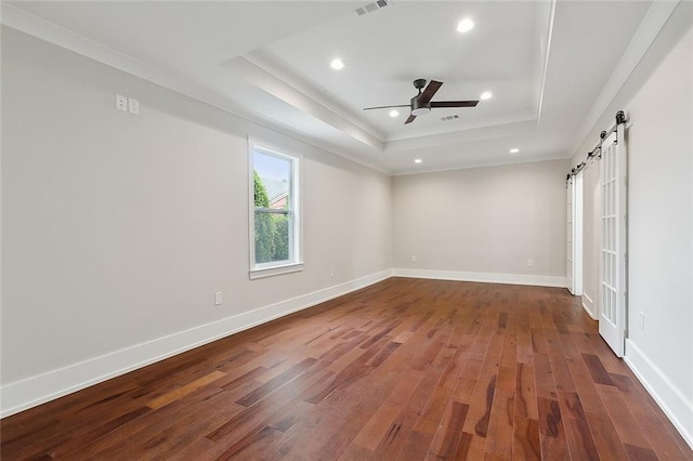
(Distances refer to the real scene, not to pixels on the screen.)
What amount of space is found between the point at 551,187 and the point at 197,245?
6.29m

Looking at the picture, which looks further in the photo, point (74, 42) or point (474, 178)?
point (474, 178)

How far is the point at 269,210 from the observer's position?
4.14 m

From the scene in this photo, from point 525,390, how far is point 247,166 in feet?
11.1

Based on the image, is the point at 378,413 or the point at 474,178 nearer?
the point at 378,413

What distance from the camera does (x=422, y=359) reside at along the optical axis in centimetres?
278

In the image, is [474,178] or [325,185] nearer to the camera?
[325,185]

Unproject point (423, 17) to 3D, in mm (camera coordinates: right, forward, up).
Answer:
(593, 2430, 1630)

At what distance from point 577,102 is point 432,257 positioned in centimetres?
436

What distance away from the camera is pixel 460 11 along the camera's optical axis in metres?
2.35

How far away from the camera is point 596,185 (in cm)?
380

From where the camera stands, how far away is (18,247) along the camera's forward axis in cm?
203

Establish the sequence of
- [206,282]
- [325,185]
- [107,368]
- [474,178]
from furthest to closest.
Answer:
[474,178]
[325,185]
[206,282]
[107,368]

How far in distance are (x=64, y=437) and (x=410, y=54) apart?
372cm

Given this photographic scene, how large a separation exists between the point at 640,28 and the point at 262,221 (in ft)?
12.6

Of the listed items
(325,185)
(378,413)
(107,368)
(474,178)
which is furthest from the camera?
(474,178)

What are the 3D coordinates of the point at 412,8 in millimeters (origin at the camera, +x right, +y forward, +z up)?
(479, 2316, 1626)

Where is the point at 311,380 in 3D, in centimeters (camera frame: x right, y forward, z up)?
(-27, 241, -114)

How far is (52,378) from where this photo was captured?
84.9 inches

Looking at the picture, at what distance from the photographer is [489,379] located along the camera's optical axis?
7.87ft

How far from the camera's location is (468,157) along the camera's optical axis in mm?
6094

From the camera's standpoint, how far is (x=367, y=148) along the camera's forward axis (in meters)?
5.32

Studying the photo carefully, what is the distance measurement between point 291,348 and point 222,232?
1431 millimetres
